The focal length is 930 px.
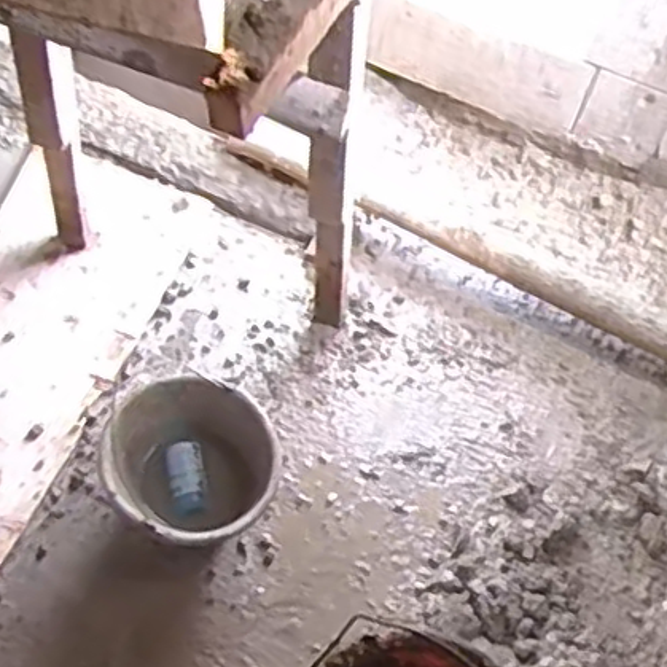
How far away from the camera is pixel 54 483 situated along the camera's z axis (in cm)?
144.2

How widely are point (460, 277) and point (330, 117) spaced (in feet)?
2.030

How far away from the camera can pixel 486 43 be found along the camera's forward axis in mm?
1722

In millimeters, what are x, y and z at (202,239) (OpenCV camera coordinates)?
(-238, -170, 1698)

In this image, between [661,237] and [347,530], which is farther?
[661,237]

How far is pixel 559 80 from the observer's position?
176.1 centimetres

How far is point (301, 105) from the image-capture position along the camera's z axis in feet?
3.752

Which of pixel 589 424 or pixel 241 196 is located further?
pixel 241 196

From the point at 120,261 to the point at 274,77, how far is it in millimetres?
878

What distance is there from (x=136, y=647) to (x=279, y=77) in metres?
0.883

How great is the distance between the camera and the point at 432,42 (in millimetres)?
1752

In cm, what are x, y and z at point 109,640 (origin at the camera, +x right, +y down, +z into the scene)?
(-33.4, 45.7, 134.6)

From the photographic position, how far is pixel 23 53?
1274mm

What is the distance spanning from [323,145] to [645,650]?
894 mm

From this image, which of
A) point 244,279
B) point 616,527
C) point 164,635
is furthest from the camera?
point 244,279

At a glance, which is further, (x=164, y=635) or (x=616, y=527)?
(x=616, y=527)

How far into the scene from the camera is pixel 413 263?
5.683ft

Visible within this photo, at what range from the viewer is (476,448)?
156.5cm

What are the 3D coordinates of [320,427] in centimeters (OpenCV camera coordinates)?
(-2.2, 15.8, 155.9)

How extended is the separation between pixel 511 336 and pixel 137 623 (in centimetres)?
81.3

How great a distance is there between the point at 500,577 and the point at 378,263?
62.2cm

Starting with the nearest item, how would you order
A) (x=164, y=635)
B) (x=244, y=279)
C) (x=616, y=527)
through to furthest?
(x=164, y=635) → (x=616, y=527) → (x=244, y=279)

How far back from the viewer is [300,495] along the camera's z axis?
4.870 feet
